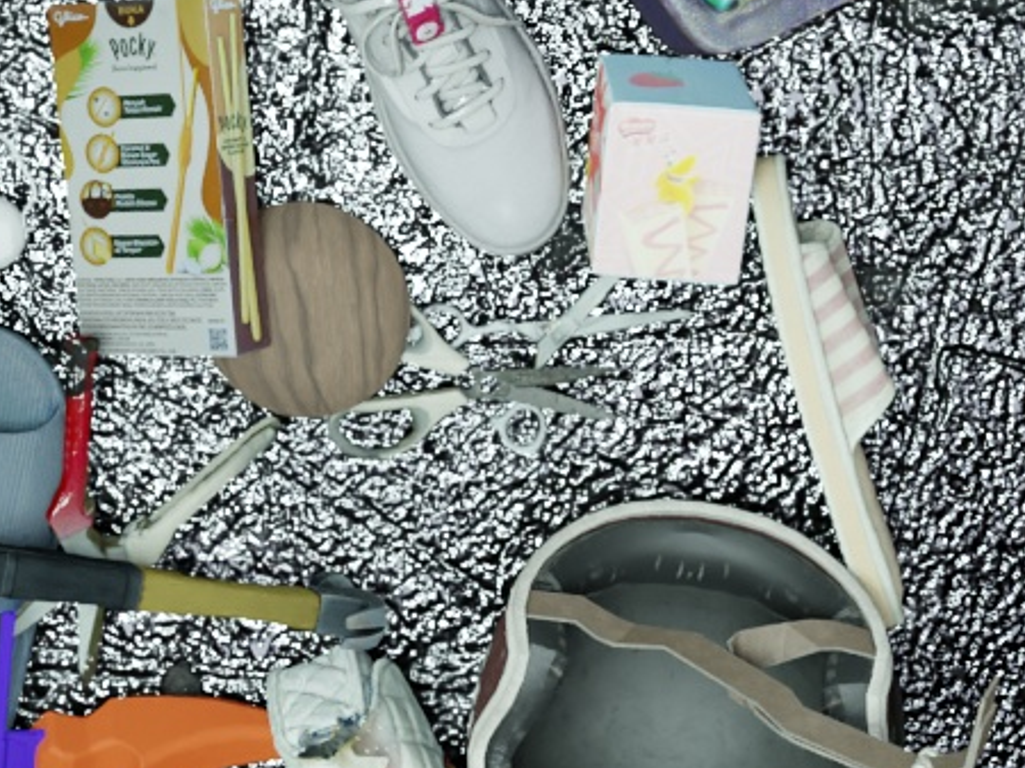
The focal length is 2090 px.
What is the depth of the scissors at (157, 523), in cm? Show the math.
Opposite edges: (279, 423), (80, 678)
Physical size across the view ≈ 17.4 cm
Size in the image = √((279 - 80)² + (678 - 423)²) = 323 px
Distance from the camera = focal length × physical size / size in the image = 2090 × 17.4 / 323 = 112.6 cm
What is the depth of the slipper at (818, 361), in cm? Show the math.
Opposite edges: (776, 155), (902, 619)
Physical size across the view ≈ 25.7 cm
Size in the image = √((902 - 776)² + (619 - 155)²) = 481 px
Distance from the camera = focal length × physical size / size in the image = 2090 × 25.7 / 481 = 111.7 cm
